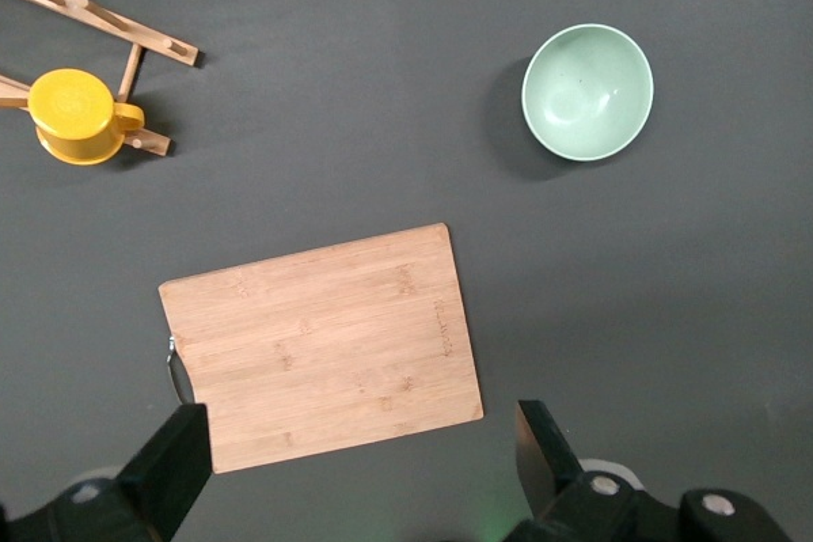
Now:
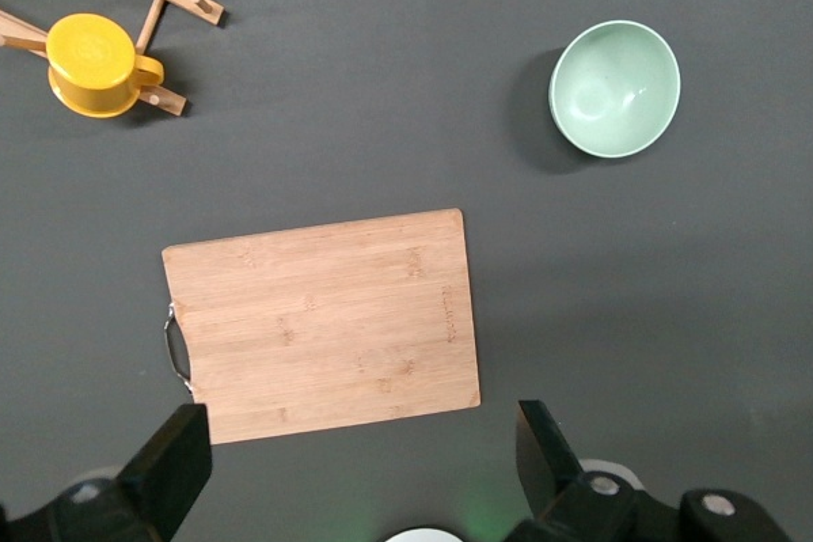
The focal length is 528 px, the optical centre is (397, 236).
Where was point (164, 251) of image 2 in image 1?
[161, 287]
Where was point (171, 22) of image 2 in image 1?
[151, 67]
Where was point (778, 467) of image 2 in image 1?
[801, 463]
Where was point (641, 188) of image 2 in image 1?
[627, 187]
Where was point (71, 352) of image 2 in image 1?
[80, 391]
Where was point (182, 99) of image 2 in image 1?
[166, 140]
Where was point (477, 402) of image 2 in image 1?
[480, 415]
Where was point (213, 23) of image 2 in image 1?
[190, 65]
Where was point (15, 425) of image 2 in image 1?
[33, 465]
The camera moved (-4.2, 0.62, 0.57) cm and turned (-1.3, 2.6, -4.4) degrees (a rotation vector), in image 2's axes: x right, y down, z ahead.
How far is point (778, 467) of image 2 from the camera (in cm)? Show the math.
Same point in image 1: (801, 463)
Lens distortion: small
Corrected for the turn = (801, 463) rotated by (1.3, -2.6, 4.4) degrees = (743, 470)
Shift in x = 743 − 778 = -35 px
Pixels from centre = 743 − 397 = 346 px
Depth = (focal length × move right − pixels from centre × move ahead) / shift = (528 × (-4.2) − 346 × 0.57) / (-35) = (-2217.6 − 197.22) / (-35) = -2414.82 / (-35) = 69.0 cm
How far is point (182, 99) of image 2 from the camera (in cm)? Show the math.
Same point in image 1: (166, 140)
Lens distortion: small
Corrected for the turn = (166, 140) rotated by (1.3, -2.6, 4.4) degrees = (144, 107)
Shift in x = 144 − 182 = -38 px
Pixels from centre = 144 − 397 = -253 px
Depth = (focal length × move right − pixels from centre × move ahead) / shift = (528 × (-4.2) − (-253) × 0.57) / (-38) = (-2217.6 − (-144.21)) / (-38) = -2073.39 / (-38) = 54.6 cm
